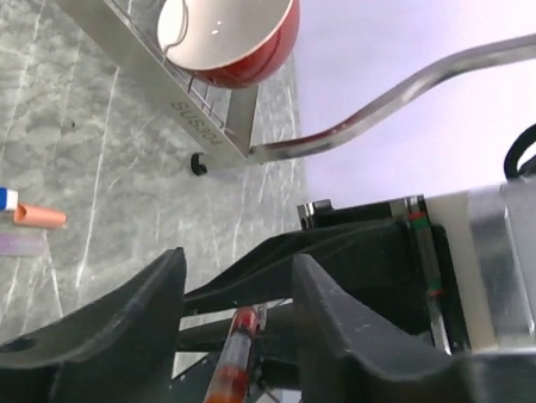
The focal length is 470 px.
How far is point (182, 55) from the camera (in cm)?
37.3
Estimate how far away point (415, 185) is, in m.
0.73
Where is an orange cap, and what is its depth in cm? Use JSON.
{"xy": [26, 215], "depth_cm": 27.7}
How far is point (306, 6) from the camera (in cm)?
78.6
